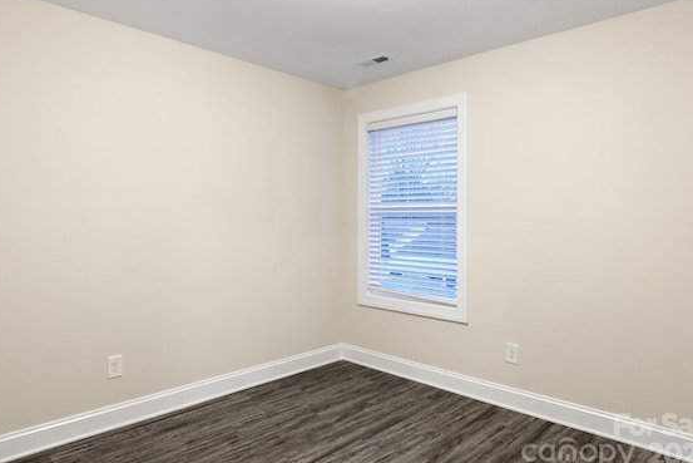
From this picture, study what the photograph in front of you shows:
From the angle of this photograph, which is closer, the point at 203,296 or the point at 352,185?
the point at 203,296

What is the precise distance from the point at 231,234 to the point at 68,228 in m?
1.09

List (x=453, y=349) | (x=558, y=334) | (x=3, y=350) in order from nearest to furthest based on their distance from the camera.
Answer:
(x=3, y=350), (x=558, y=334), (x=453, y=349)

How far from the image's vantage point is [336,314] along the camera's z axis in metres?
4.21

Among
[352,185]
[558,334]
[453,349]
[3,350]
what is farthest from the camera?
[352,185]

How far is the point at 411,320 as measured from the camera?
3704 millimetres

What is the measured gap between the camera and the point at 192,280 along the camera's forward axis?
3.14 meters

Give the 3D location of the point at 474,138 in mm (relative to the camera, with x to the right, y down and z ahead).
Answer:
(947, -690, 3302)

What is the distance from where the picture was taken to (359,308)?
411cm

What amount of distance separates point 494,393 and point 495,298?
667mm

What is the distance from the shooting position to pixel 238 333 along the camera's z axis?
3433 millimetres

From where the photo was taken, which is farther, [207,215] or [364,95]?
[364,95]

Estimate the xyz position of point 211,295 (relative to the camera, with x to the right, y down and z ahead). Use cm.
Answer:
(-99, 46, 326)

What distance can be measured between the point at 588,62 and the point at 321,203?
90.6 inches

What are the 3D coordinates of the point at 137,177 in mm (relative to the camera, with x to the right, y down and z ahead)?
(-1352, -349, 2856)

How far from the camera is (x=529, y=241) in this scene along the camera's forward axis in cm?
305

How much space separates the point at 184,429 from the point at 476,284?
218cm

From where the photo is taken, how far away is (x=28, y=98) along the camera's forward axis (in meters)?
2.42

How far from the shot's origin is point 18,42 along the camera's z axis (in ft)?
7.79

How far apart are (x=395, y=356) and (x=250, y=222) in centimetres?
165

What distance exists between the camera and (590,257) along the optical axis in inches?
109

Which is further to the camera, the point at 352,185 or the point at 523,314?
the point at 352,185

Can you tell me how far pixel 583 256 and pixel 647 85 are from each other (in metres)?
1.05
